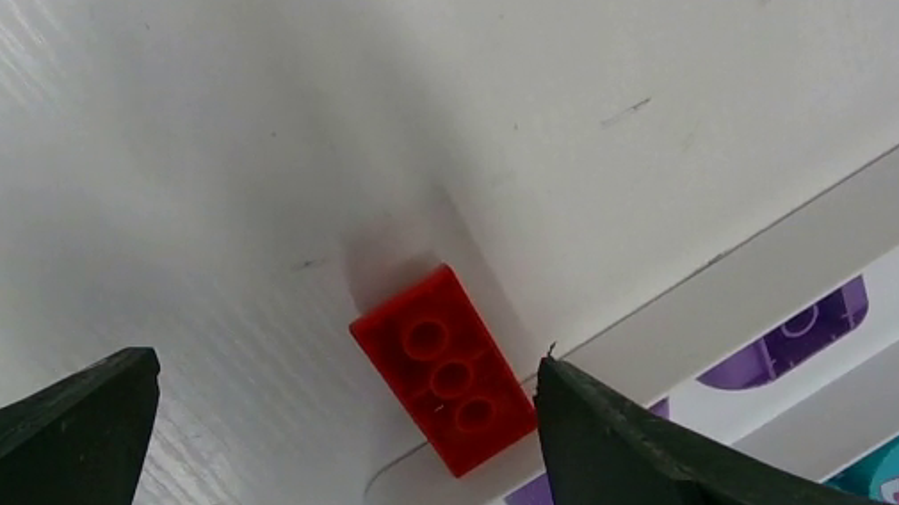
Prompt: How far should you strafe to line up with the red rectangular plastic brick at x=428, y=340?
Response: Just about 2.2 centimeters to the right.

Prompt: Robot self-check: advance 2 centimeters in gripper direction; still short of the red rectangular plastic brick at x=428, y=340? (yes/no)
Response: Yes

